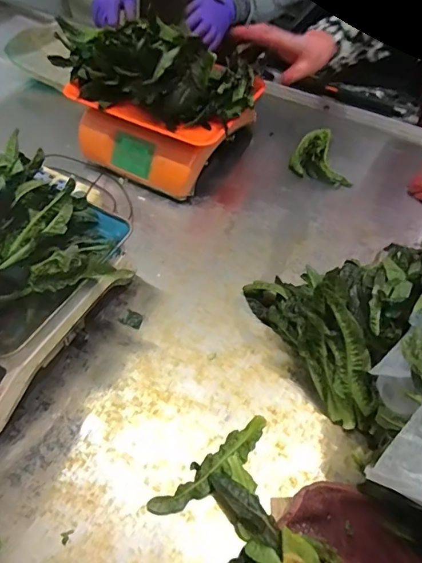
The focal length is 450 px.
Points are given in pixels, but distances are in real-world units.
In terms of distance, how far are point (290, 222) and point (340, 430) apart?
1.165 feet

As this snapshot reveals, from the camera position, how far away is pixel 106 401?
21.90 inches

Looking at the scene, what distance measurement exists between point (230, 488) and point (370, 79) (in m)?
1.110

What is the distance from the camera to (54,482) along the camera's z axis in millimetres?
497

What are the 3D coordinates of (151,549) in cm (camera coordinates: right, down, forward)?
(-6.1, 27.5, 45.9)

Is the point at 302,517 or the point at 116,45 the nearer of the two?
the point at 302,517

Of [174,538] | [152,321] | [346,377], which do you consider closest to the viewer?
[174,538]

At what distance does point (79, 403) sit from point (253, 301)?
0.274 metres

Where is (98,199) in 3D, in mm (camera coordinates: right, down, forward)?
(-186, -135, 739)

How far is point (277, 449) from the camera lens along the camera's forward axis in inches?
20.81

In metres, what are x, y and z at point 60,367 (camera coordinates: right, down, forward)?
(-0.196, 0.111, 0.583)

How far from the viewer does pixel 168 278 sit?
26.65 inches

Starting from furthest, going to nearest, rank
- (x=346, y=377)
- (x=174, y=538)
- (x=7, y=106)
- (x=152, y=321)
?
(x=7, y=106)
(x=152, y=321)
(x=346, y=377)
(x=174, y=538)

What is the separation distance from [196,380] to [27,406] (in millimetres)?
210

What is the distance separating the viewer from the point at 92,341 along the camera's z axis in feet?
1.999

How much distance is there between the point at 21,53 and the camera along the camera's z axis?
1015mm

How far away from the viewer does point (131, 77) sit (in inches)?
27.65

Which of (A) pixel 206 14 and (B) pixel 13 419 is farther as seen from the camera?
(A) pixel 206 14

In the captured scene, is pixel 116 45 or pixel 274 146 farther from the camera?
pixel 274 146

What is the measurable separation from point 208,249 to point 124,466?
0.347 meters

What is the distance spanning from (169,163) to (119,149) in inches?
3.94

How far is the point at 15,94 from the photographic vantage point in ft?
3.121

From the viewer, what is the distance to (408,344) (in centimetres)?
41.7
